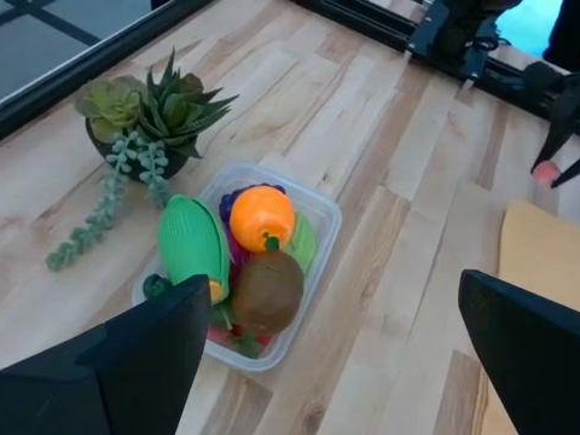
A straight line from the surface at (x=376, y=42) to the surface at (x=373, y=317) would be 18.8 inches long.
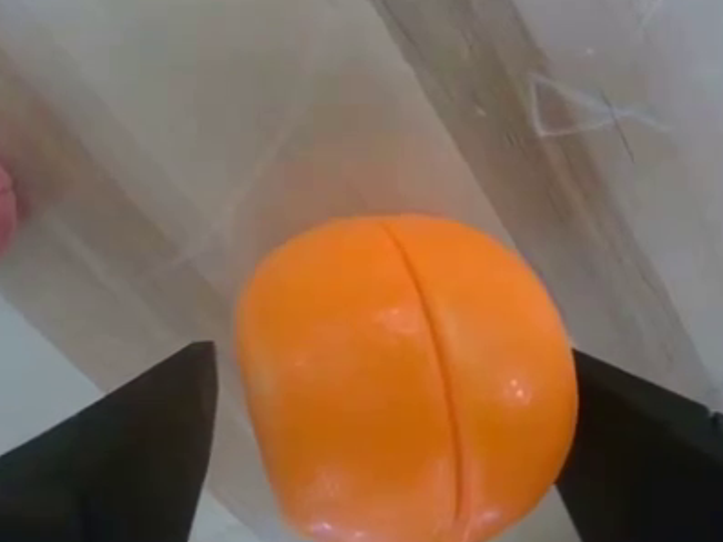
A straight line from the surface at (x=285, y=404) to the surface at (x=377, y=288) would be 0.8 inches long.
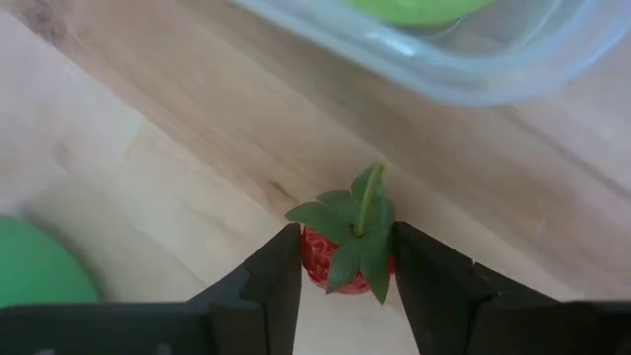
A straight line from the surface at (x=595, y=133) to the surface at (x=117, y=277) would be 7.6 inches long.
